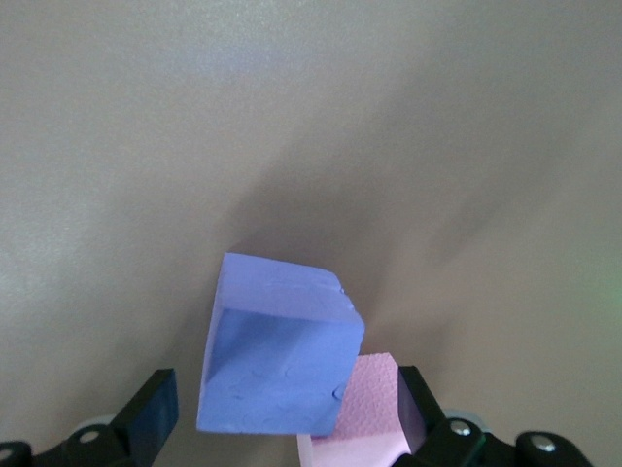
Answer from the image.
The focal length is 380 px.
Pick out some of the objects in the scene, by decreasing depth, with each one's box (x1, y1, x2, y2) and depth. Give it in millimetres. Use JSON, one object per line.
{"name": "pink foam block", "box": [297, 353, 409, 467], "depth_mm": 171}
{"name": "blue foam block", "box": [196, 253, 364, 436], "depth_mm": 144}

